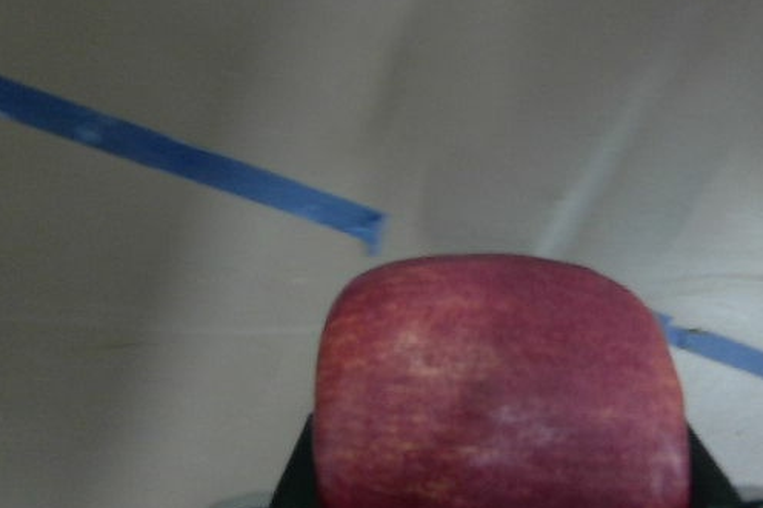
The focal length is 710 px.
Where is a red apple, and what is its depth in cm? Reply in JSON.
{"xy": [502, 408], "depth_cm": 12.3}
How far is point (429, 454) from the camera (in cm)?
11.9
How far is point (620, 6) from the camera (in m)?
0.18
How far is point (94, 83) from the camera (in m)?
0.17
